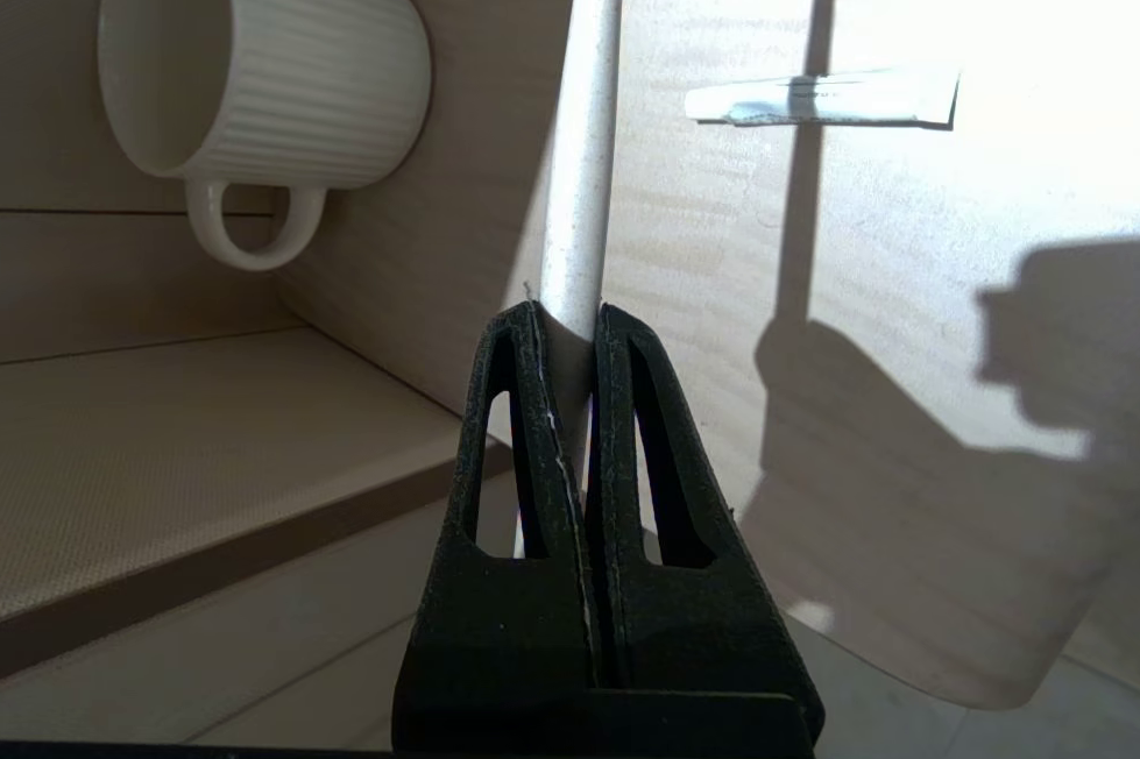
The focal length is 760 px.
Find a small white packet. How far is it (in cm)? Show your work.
Position in the image: (821, 100)
Edges: (687, 93), (956, 96)
Size in pixels = √((956 − 687)² + (96 − 93)²) = 269 px
Actual size ≈ 7.5 cm
Distance = focal length × actual size / size in pixels = 760 × 7.5 / 269 = 21.2 cm
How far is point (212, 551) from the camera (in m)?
0.210
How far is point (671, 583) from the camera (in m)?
0.082
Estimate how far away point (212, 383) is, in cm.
29.7
